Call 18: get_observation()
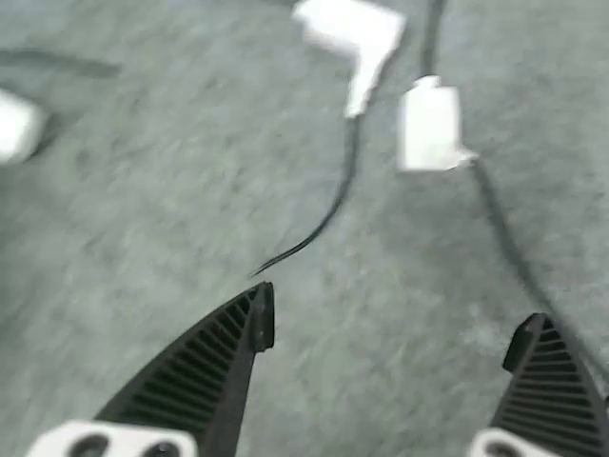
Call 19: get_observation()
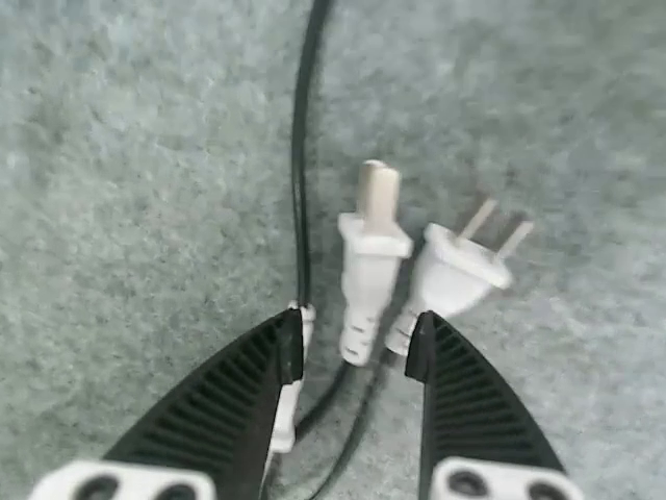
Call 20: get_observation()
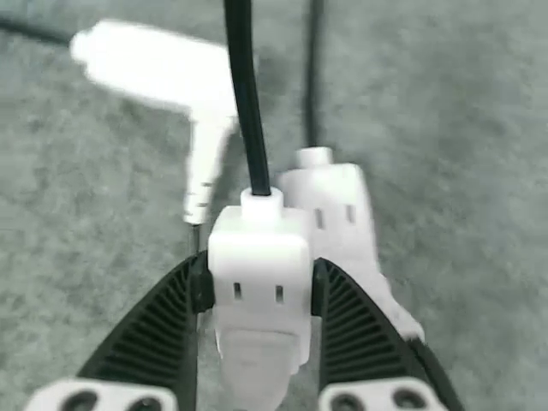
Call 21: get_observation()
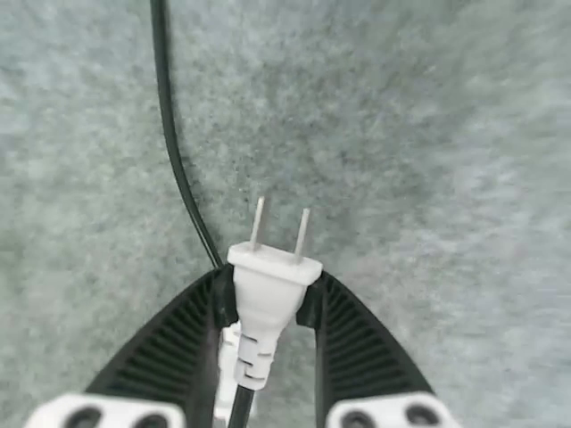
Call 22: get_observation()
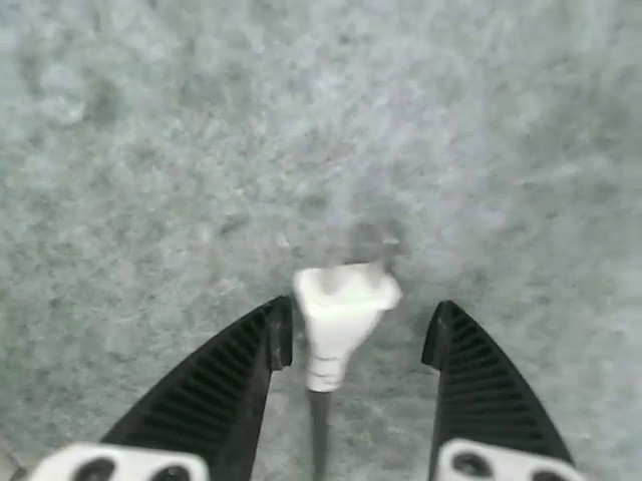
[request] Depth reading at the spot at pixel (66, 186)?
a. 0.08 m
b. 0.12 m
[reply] b.
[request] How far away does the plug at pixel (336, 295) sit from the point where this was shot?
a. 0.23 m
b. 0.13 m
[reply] b.
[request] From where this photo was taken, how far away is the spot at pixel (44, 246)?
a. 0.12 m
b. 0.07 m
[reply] a.
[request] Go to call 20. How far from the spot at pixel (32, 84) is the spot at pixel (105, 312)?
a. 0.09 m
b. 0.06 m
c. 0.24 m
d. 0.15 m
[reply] a.
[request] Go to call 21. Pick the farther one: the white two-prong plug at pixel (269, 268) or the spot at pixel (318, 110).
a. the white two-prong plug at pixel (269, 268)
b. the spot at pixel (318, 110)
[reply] b.
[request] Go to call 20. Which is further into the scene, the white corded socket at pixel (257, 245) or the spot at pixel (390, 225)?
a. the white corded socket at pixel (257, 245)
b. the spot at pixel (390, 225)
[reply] b.
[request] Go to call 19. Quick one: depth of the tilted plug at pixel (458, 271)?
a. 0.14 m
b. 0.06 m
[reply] a.
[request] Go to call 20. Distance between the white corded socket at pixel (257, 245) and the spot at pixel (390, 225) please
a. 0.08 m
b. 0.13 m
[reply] a.
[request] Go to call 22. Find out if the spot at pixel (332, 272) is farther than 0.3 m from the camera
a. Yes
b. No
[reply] b.
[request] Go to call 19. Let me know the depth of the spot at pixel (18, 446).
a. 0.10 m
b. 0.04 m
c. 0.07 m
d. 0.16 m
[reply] d.
